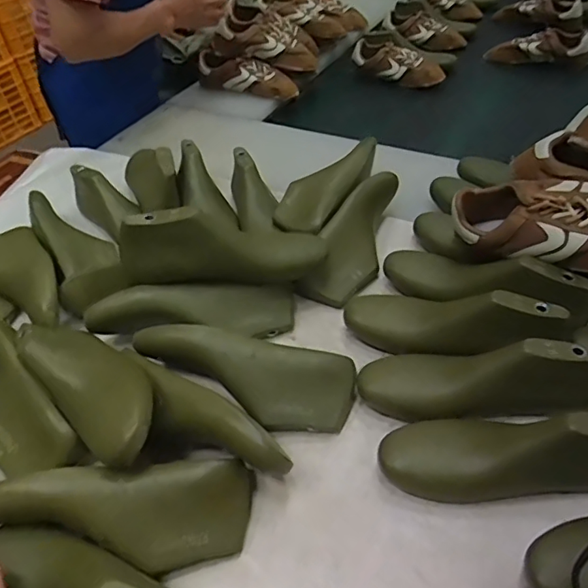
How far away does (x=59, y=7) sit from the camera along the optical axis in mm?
864

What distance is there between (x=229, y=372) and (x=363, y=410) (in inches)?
6.32

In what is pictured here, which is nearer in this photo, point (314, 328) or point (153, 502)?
point (153, 502)

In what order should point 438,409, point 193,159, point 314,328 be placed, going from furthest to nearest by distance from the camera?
1. point 193,159
2. point 314,328
3. point 438,409

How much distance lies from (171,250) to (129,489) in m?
0.271

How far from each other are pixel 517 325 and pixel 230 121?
791mm

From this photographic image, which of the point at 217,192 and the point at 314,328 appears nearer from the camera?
the point at 314,328

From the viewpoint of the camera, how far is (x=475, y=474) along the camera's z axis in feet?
1.642

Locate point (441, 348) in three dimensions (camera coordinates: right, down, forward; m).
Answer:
(0.179, 0.066, 0.622)

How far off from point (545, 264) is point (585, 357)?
13.0 centimetres

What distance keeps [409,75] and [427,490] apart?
3.692ft

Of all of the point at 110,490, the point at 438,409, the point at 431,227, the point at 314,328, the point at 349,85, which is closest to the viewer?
the point at 110,490

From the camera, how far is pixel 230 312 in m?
0.655

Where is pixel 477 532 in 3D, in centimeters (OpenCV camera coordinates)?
(17.7, 23.0, 50.2)

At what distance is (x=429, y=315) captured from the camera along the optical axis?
24.35 inches

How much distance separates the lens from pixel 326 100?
143.7 cm

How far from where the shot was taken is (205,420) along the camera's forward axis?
20.55 inches

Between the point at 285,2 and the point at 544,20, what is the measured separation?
83.4 centimetres

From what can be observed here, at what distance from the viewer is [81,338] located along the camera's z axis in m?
0.630

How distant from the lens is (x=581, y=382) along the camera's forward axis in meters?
0.542

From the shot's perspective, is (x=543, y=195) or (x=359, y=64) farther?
(x=359, y=64)

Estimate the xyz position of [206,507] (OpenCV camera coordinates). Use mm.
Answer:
(-83, 203, 499)

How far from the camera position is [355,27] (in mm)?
1460
